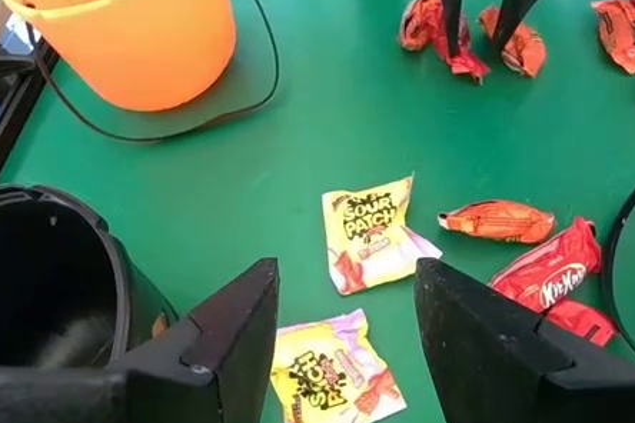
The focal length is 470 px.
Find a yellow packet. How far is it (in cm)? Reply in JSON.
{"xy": [338, 392], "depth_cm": 27.0}
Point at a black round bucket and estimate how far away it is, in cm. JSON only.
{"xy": [5, 285], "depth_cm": 28.7}
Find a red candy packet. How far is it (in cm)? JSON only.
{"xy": [421, 25], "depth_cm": 40.7}
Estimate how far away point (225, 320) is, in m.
0.074
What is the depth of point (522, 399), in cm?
6.2
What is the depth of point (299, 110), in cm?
40.7
